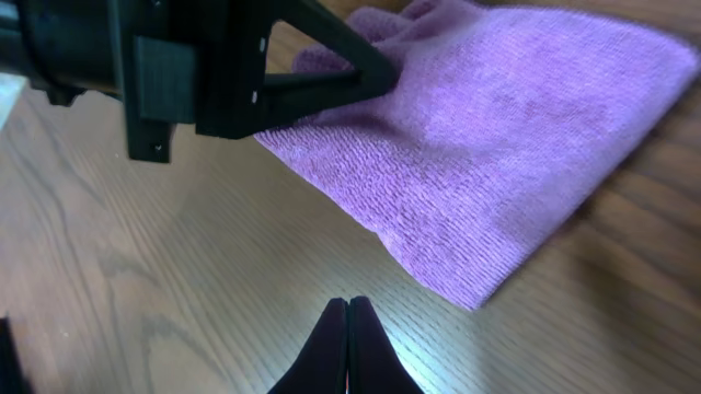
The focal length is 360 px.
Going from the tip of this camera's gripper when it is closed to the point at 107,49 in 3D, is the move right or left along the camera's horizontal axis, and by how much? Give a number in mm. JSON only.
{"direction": "left", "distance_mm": 77}

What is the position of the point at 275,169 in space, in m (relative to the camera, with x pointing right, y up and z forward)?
(-0.051, 0.019, 0.254)

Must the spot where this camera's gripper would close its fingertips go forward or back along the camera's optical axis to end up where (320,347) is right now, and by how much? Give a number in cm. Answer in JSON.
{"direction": "back", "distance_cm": 2.9}

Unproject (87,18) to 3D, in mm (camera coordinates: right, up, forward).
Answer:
(-80, 55, 108)

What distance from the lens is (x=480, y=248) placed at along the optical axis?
0.470 feet

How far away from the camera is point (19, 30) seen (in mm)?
107

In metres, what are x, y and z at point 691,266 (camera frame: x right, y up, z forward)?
(0.130, -0.027, 0.133)

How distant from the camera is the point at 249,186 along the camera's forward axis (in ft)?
0.87

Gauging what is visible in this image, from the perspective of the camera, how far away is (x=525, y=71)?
0.14 metres

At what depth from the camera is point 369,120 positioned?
0.17 metres

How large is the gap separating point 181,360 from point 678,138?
1.039 feet

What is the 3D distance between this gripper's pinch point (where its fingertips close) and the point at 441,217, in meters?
0.07

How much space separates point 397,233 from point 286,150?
66mm

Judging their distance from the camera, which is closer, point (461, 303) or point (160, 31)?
point (160, 31)

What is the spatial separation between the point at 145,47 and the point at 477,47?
12.4 cm

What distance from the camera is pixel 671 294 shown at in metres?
0.13

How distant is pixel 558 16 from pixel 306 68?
124mm

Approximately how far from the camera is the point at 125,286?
31.6 centimetres

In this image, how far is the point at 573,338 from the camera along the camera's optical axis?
0.479 feet

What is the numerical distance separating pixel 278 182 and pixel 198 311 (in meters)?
0.11

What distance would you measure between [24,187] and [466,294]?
609 millimetres

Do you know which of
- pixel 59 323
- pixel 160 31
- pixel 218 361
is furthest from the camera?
pixel 59 323

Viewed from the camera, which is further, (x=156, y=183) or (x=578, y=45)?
(x=156, y=183)

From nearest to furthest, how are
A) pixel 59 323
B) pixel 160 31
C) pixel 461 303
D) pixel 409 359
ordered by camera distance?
pixel 160 31 → pixel 461 303 → pixel 409 359 → pixel 59 323

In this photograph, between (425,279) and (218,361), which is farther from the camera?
(218,361)

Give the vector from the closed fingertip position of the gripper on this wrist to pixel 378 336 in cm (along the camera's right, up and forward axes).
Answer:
(0.6, 0.7, -2.5)

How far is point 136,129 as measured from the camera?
0.360 ft
